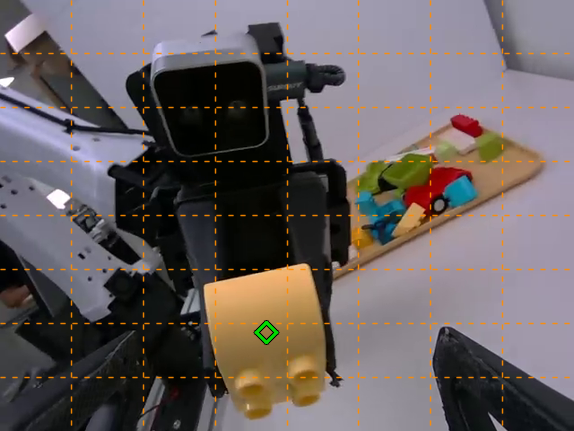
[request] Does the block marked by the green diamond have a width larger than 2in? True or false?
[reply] false
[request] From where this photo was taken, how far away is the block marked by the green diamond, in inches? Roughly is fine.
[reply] 4in.
